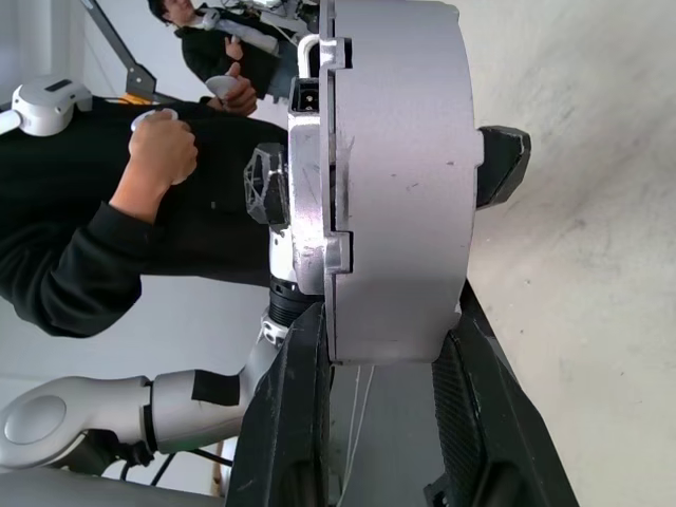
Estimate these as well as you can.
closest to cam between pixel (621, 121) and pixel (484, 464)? pixel (484, 464)
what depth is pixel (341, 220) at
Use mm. 69 millimetres
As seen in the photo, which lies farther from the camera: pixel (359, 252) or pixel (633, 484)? pixel (633, 484)
